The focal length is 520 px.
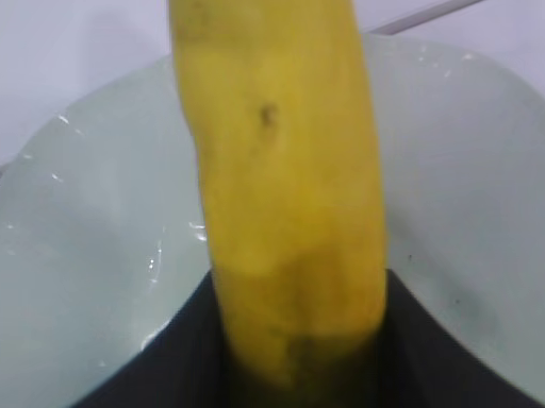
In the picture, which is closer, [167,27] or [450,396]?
[450,396]

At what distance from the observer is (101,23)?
241 mm

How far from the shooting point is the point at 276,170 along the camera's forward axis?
0.261 feet

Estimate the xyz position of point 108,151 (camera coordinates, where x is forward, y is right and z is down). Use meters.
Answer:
(0.183, -0.057, -0.018)

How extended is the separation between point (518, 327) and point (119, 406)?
143 millimetres

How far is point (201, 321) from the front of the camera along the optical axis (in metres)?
0.10

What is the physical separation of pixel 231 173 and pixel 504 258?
127mm

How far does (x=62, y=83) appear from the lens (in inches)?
9.27

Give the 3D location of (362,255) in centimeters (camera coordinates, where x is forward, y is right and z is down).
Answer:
(8.5, 1.5, 0.8)

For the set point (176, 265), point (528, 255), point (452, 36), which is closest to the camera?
point (528, 255)

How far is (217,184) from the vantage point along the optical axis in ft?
0.28

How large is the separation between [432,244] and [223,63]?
130 millimetres

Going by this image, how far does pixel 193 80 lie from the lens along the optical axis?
0.266ft

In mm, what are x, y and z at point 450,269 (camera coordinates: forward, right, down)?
(184, 63, 23)

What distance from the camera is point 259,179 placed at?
80mm

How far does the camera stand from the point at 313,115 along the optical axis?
0.08m

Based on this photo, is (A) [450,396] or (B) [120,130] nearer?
(A) [450,396]

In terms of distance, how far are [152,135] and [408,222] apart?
0.10m

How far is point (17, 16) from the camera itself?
0.25m

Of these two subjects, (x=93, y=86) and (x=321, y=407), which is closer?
(x=321, y=407)

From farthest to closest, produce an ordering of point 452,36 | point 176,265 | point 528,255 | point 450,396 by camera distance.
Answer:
point 452,36
point 176,265
point 528,255
point 450,396

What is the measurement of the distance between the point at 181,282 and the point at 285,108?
12.9 cm

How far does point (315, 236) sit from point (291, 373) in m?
0.02
